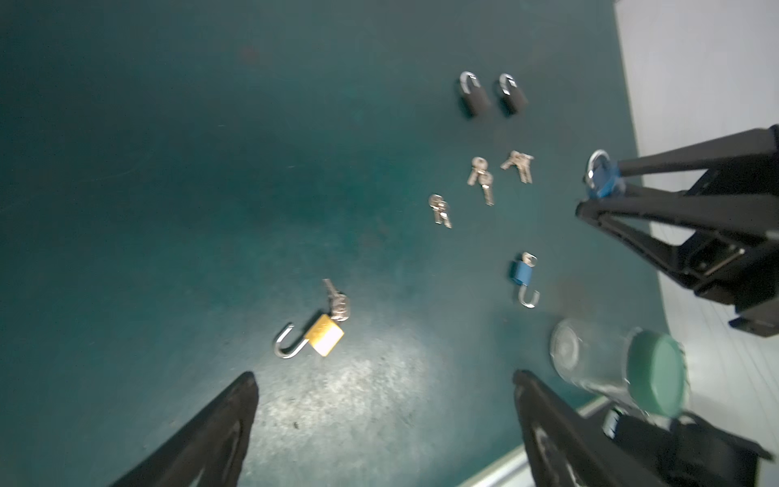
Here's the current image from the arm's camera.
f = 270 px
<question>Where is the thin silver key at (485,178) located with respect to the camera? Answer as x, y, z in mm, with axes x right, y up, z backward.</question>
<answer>(131, 67, -355)</answer>
